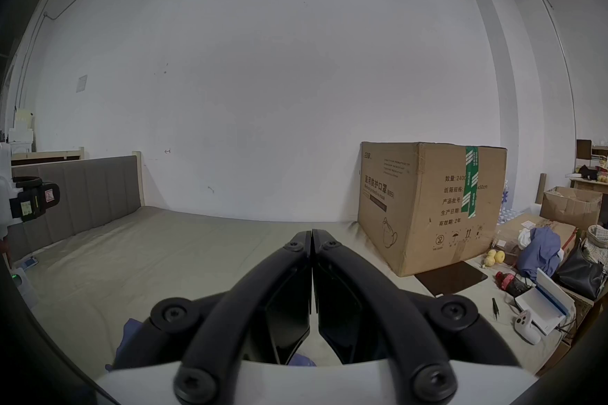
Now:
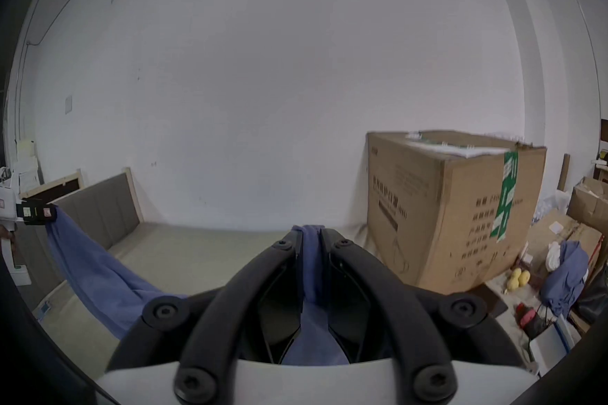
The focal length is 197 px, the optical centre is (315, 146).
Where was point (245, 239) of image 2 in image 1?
[248, 225]
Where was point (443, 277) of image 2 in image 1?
[426, 242]
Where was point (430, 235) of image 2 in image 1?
[412, 200]
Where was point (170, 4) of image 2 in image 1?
[202, 11]
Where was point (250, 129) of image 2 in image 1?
[264, 129]
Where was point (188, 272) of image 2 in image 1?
[194, 246]
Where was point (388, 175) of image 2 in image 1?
[377, 170]
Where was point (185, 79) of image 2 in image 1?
[209, 79]
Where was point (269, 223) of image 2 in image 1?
[269, 215]
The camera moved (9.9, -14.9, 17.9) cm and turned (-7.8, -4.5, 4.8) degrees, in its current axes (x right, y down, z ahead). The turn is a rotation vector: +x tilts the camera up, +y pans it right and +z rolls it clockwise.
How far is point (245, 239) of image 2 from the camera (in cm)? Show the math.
Same point in image 1: (248, 225)
Lens distortion: too large to triangulate
Estimated depth ≈ 90.7 cm
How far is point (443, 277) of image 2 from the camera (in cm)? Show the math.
Same point in image 1: (426, 242)
Lens distortion: too large to triangulate
Estimated depth ≈ 41.1 cm
